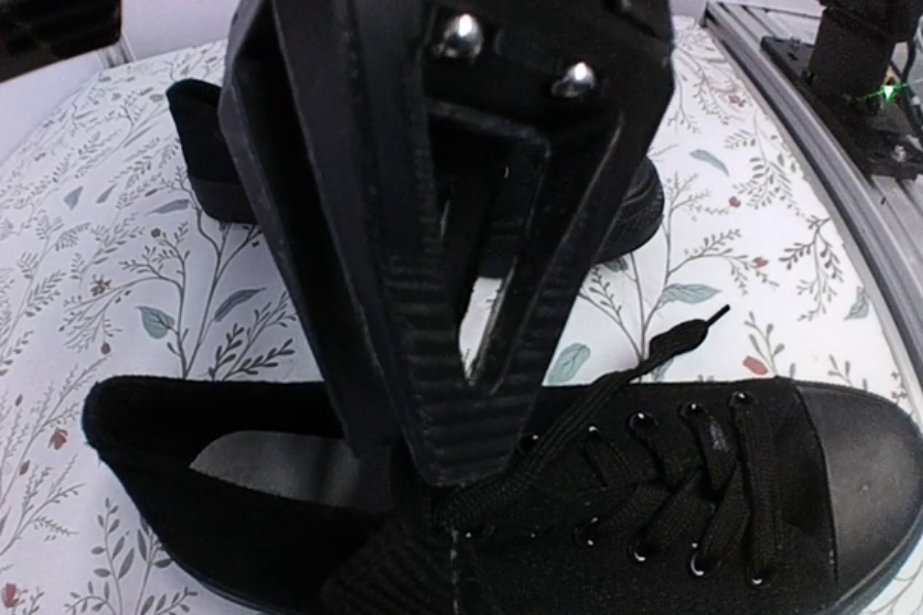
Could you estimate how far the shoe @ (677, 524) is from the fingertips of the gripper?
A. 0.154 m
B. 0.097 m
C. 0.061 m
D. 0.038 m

C.

